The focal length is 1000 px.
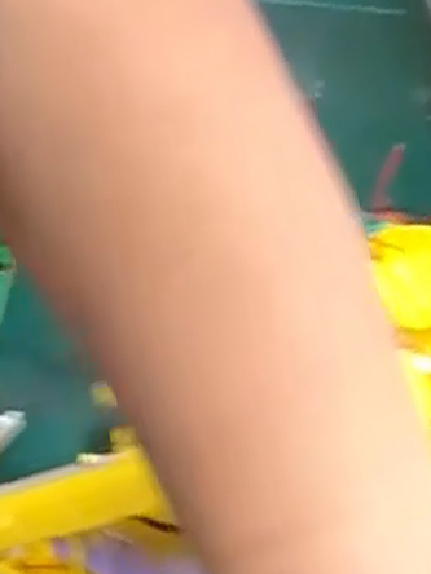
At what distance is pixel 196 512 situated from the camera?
0.675 feet

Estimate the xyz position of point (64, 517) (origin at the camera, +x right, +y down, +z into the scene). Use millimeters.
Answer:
(-50, 77, 337)

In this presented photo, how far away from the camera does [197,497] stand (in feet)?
0.672

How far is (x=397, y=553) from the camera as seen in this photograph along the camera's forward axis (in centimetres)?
19.2

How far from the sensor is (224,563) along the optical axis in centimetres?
20.1

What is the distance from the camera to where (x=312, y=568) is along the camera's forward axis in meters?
0.193

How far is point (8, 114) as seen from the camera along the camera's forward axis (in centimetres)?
19.1

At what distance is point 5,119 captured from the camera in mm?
191

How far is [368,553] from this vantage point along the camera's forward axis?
0.629ft

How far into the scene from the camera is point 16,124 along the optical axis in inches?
7.60
